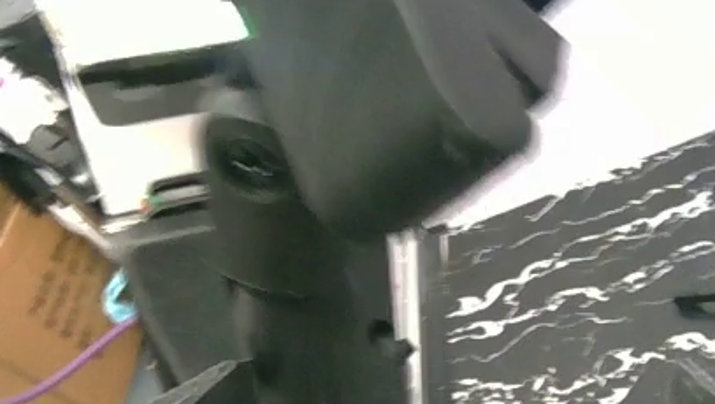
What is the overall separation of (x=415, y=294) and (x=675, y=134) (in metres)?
0.318

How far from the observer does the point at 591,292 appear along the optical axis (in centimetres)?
66.4

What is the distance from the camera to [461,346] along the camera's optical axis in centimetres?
69.9

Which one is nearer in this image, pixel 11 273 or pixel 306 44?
pixel 306 44

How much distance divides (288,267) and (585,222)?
2.130 feet

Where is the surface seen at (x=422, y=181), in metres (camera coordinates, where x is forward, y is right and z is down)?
(0.072, 0.006, -0.002)

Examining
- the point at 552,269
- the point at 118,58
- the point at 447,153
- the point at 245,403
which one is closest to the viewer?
the point at 447,153

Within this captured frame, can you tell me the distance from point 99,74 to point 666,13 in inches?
26.33

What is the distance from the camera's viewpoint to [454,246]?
31.99 inches

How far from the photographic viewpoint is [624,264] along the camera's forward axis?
667mm

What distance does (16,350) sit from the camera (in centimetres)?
75.0

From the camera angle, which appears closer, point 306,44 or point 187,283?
point 306,44

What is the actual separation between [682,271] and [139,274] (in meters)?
0.551

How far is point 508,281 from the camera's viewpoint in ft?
2.395

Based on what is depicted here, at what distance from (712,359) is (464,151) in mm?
563

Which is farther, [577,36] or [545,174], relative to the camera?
[545,174]

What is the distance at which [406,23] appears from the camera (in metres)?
0.070

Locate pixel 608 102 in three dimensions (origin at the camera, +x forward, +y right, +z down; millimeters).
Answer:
(788, 266, -106)

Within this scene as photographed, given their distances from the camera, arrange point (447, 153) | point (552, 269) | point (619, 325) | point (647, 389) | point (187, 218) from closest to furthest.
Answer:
point (447, 153) → point (187, 218) → point (647, 389) → point (619, 325) → point (552, 269)

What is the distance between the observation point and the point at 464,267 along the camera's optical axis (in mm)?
778

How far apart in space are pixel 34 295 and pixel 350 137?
31.36 inches

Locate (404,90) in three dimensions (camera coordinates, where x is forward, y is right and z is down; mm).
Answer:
(70, 5, -10)

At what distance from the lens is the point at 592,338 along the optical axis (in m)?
0.625
